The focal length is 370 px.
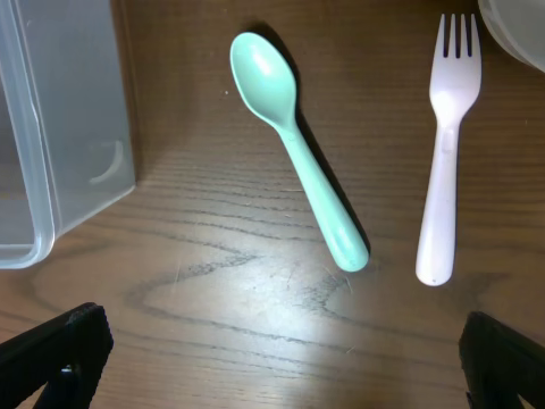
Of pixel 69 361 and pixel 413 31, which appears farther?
pixel 413 31

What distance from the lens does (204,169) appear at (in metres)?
0.245

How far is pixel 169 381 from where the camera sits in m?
0.303

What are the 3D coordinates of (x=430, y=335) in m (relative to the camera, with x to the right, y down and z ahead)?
(0.108, 0.090, 0.249)

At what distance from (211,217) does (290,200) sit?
2.20 inches

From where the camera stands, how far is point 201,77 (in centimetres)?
22.8

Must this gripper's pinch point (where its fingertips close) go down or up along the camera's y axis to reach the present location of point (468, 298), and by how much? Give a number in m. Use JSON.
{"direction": "down", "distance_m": 0.027}

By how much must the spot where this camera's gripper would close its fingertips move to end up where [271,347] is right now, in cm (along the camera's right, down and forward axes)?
(-0.2, 7.2, 18.0)

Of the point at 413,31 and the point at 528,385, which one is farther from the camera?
the point at 413,31

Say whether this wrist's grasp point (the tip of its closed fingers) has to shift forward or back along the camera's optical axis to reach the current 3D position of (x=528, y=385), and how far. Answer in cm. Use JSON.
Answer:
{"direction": "back", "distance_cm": 2.6}

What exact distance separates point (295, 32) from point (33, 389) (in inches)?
8.02

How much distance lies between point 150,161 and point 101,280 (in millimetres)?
106

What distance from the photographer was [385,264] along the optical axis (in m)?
0.241

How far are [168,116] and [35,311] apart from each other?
0.678 ft

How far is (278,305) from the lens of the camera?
264mm

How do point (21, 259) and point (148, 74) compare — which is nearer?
point (21, 259)

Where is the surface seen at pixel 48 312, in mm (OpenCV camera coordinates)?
(-185, 89, 305)

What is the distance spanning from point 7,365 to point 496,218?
24.0 cm

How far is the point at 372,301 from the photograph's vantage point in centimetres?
25.0

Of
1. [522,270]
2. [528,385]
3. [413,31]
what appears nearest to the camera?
[528,385]

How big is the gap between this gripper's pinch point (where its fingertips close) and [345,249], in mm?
147

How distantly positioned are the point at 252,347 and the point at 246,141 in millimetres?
154

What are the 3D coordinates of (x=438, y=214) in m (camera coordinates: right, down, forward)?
(0.100, 0.006, 0.220)

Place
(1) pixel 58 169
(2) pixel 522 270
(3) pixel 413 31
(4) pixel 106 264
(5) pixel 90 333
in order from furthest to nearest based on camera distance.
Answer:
(4) pixel 106 264 → (2) pixel 522 270 → (3) pixel 413 31 → (1) pixel 58 169 → (5) pixel 90 333

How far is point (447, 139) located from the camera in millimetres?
209

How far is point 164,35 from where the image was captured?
0.225 meters

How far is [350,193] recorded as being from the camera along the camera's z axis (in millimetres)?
232
